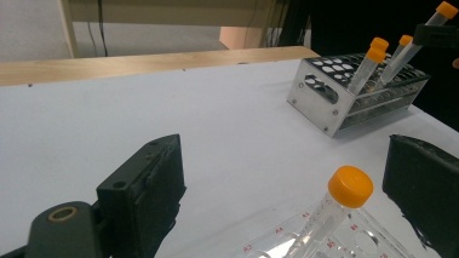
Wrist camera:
distance camera to the orange cap located at (x=350, y=184) (cm) = 13.3
